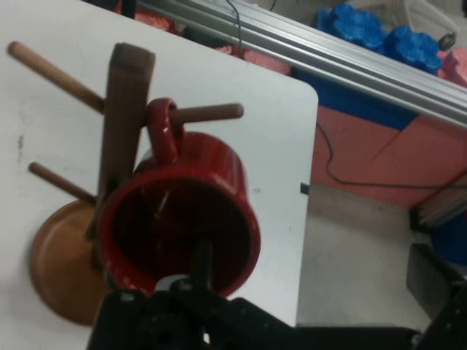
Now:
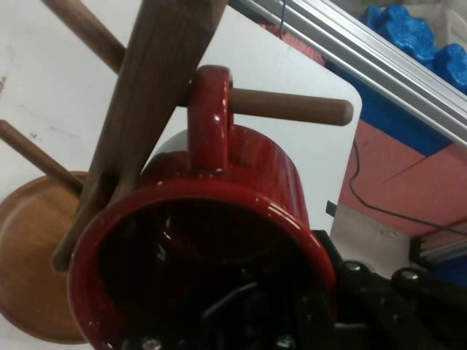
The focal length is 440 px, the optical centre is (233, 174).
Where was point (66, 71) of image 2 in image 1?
[67, 121]
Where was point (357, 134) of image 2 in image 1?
[333, 123]
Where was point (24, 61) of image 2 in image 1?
[33, 120]
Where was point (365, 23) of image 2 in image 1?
[315, 27]
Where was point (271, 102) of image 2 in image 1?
[196, 113]
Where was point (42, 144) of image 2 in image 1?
hidden
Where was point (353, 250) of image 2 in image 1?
[356, 230]
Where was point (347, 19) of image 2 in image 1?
[297, 26]
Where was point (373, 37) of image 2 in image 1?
[323, 37]
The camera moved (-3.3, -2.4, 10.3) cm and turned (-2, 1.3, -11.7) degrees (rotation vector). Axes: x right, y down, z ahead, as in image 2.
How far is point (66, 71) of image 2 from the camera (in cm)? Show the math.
Same point in image 1: (67, 121)
Lens distortion: small
Corrected for the turn = (67, 121) rotated by (2, -1.3, 11.7) degrees = (71, 71)
Shift in x = 71 - 66 = 5 px, too small to triangulate
Depth by eye ~ 45.5 cm
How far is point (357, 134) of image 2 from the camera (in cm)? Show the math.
Same point in image 1: (333, 123)
Lens distortion: small
Corrected for the turn = (333, 123) rotated by (2, -1.3, 11.7) degrees = (333, 128)
Shift in x = 333 - 357 = -24 px
Pixels from centre = 333 - 233 = 100 px
Depth = (focal length * move right - pixels from centre * move ahead) / shift = (440 * (-3.3) - 100 * 10.3) / (-24) = (-1452 - 1030) / (-24) = -2482 / (-24) = 103.4 cm
